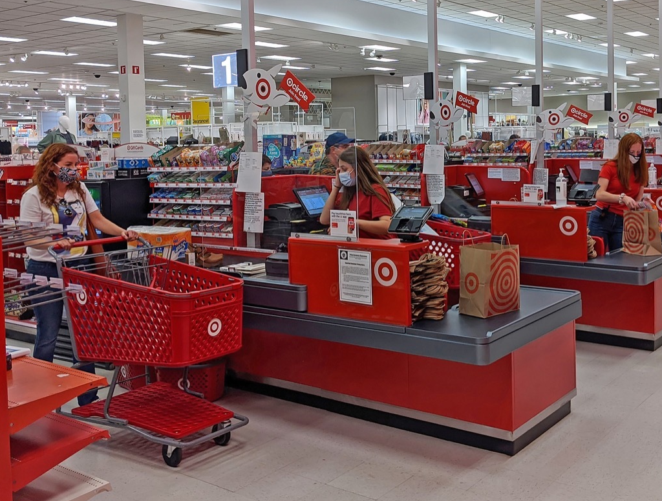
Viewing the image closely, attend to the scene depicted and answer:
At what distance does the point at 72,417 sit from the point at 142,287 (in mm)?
1121

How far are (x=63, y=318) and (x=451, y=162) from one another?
609 centimetres

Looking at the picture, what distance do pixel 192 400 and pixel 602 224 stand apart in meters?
3.90

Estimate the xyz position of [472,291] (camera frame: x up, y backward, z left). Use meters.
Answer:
(-0.21, -3.88, -0.73)

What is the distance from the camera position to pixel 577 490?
3.35m

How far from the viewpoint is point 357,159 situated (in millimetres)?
4117

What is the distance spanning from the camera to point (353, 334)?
390 centimetres

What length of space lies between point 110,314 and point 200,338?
0.46 m

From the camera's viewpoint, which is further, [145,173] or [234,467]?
[145,173]

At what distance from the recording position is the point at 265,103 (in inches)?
199

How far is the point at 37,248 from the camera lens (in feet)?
13.1

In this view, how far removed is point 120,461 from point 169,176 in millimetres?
3121

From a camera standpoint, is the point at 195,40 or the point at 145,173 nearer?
the point at 145,173

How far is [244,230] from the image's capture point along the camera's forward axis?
529cm

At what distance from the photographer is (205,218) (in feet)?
18.9

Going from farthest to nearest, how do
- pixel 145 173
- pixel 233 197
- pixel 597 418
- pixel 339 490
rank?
pixel 145 173
pixel 233 197
pixel 597 418
pixel 339 490

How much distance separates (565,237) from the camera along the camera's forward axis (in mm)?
5559

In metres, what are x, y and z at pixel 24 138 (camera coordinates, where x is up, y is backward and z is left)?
(3.75, -25.04, 10.25)

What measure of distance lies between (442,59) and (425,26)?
2.01 meters

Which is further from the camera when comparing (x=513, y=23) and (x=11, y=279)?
(x=513, y=23)

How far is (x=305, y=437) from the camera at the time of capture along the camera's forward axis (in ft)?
13.4

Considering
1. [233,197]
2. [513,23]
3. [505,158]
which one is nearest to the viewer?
[233,197]

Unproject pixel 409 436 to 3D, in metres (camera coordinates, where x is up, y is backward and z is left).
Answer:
(-1.00, -4.05, -0.42)
